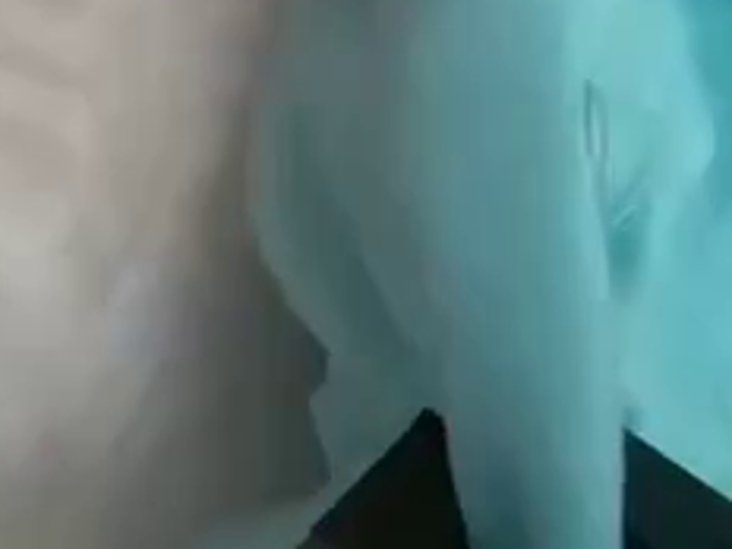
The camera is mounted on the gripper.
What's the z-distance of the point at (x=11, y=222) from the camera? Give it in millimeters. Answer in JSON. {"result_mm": 238}
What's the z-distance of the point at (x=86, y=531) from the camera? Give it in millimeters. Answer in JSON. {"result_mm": 230}
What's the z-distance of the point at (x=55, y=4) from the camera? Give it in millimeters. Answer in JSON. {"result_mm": 250}
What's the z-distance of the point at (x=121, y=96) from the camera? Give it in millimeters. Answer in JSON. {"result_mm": 253}
